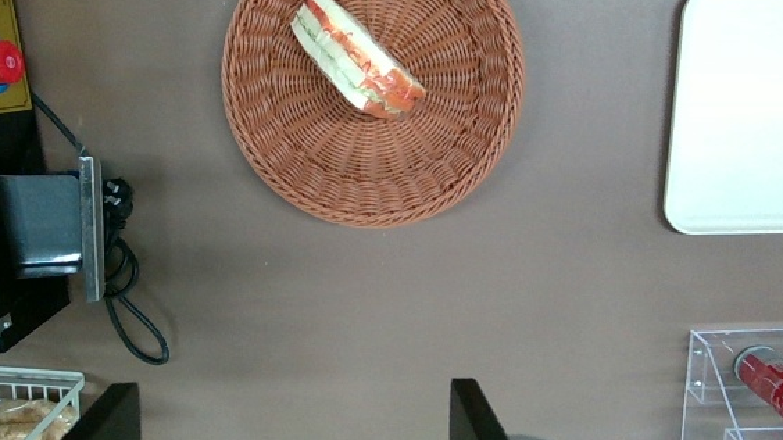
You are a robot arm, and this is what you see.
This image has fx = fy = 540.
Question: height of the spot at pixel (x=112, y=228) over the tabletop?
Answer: approximately 2.3cm

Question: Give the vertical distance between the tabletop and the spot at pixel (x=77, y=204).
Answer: approximately 6.0cm

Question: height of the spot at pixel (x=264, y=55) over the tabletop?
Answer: approximately 1.9cm

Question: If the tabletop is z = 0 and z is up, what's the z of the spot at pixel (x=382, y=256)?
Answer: approximately 0.0cm

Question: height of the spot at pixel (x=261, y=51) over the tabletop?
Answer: approximately 2.3cm

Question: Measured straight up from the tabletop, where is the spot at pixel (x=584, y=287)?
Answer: approximately 0.0cm

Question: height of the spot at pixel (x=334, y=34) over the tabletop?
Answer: approximately 8.2cm

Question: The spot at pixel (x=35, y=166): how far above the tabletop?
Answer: approximately 1.7cm

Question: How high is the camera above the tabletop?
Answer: approximately 57.6cm

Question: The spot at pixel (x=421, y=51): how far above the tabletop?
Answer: approximately 1.7cm

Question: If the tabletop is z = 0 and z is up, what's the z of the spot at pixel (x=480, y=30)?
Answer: approximately 2.5cm

